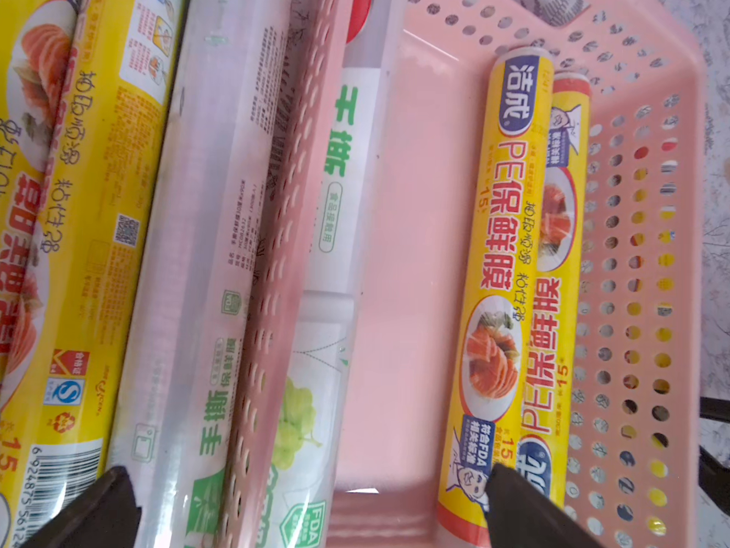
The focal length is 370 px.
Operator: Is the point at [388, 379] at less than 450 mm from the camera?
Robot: yes
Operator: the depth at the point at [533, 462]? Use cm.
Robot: Looks like 23.7 cm.
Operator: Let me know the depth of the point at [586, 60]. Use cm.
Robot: 27.0 cm, roughly.
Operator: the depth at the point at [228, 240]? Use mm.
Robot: Somewhere near 146 mm.
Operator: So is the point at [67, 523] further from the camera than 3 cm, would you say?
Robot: yes
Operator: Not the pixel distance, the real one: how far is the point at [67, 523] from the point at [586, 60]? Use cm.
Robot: Approximately 34.2 cm.
